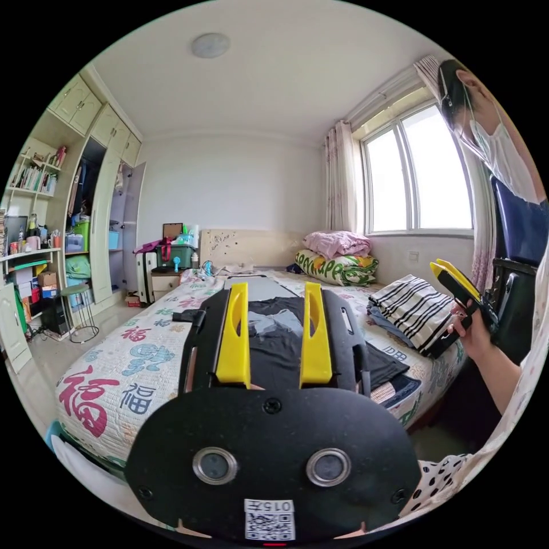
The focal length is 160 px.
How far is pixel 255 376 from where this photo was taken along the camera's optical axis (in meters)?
0.488

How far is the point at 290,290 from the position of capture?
1662 mm

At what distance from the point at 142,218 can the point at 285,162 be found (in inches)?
139.23

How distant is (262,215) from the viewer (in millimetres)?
3318

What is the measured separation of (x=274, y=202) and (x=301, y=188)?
766mm

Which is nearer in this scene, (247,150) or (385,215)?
(385,215)

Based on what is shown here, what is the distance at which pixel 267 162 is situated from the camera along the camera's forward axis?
10.200 feet

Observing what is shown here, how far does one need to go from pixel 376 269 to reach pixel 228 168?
140.03 inches

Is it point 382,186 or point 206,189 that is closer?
point 382,186

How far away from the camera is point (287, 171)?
324.0cm

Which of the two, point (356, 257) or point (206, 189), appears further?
point (206, 189)

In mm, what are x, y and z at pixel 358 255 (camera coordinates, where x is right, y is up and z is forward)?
(1234, 360, 2206)

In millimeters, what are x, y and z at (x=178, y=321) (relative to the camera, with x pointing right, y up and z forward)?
(-605, -254, 871)

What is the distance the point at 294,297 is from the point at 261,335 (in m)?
0.652

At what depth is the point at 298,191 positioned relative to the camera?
3.375 metres

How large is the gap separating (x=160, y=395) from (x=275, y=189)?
12.439 feet

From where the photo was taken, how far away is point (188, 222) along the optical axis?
118.64 inches

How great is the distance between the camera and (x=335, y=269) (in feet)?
6.640

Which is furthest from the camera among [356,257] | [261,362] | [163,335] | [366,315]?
[356,257]

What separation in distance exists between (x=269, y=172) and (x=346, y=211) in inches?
75.72

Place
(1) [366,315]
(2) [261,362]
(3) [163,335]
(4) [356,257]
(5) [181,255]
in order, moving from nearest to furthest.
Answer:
(2) [261,362] → (3) [163,335] → (1) [366,315] → (4) [356,257] → (5) [181,255]

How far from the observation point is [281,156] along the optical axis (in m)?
3.143

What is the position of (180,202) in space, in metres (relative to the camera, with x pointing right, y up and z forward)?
(-2.068, 1.687, 2.887)
